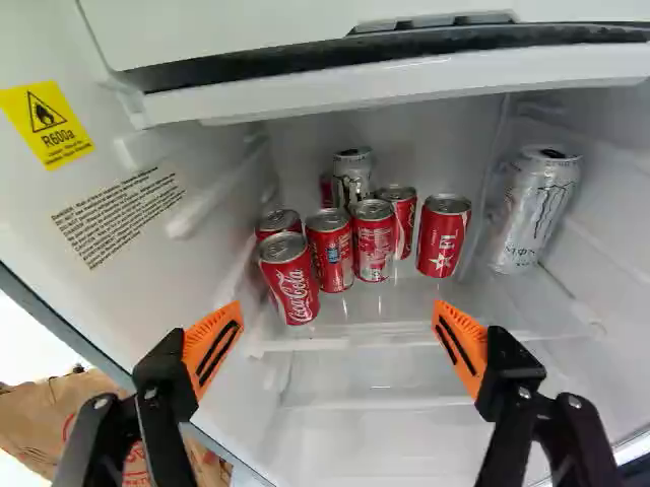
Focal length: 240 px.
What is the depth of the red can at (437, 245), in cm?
31.0
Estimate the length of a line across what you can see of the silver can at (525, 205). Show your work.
Actual size ≈ 15.8 cm
Edges: (496, 271), (552, 146)
Size in pixels = √((552 − 496)² + (271 − 146)²) = 137 px
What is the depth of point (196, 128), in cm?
21.2
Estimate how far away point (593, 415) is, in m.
0.093
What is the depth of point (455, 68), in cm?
12.9
